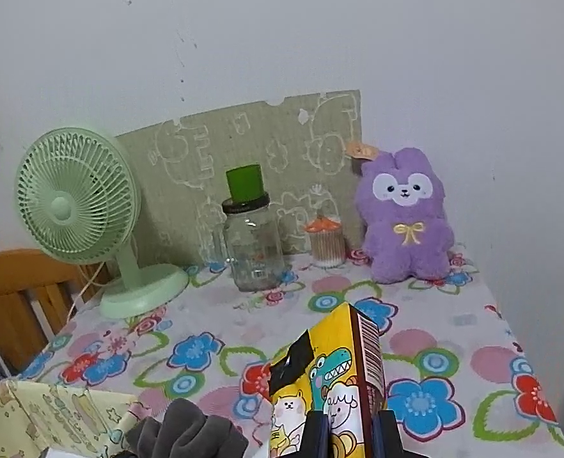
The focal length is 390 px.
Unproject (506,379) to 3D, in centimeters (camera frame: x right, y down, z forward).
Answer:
(22.3, 14.3, 32.6)

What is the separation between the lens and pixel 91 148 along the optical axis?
0.504 metres

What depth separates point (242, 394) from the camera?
1.264 feet

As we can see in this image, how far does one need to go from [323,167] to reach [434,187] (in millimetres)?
195

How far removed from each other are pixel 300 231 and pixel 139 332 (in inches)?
13.21

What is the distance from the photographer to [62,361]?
524 millimetres

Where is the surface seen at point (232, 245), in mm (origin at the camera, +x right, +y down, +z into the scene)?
(-75, 23, 597)

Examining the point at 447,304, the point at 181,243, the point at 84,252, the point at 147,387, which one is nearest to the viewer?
the point at 147,387

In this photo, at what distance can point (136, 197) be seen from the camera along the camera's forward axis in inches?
21.57

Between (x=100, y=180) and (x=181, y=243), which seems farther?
(x=181, y=243)

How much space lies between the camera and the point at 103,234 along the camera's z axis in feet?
1.794

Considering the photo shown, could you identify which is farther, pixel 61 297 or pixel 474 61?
pixel 61 297

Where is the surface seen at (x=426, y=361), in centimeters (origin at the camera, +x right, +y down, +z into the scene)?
(15.2, 13.8, 37.9)

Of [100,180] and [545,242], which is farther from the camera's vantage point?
[545,242]

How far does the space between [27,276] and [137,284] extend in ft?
1.313

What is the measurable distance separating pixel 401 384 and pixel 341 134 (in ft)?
1.444

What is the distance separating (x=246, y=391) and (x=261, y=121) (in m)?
0.458

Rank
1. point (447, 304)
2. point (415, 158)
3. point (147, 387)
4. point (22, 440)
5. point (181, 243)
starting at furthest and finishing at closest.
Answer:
point (181, 243) > point (415, 158) > point (447, 304) > point (147, 387) > point (22, 440)

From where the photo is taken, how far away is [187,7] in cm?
62.2

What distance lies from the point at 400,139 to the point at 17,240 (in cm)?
88.5

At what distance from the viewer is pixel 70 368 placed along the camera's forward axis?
50.0 centimetres

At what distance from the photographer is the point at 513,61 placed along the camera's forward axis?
1.826 ft

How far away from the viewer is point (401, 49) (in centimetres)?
59.3
